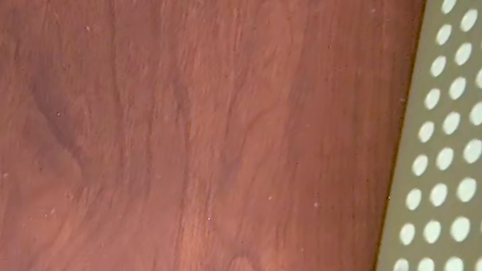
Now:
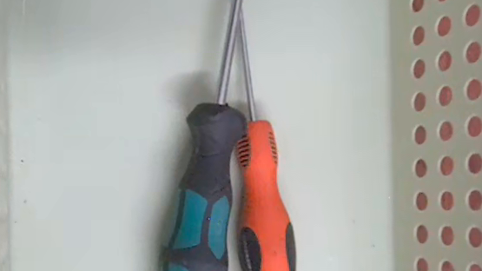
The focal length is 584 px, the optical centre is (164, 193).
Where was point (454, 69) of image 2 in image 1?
out of view
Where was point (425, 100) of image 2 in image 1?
out of view
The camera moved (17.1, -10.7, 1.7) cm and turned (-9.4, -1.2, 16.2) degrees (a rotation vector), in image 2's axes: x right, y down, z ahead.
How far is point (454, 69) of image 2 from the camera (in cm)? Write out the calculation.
Same point in image 1: out of view, so can't triangulate
Depth by eye ≈ 26.3 cm
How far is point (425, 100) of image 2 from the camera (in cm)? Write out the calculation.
Same point in image 1: out of view, so can't triangulate
Depth by eye ≈ 27.9 cm
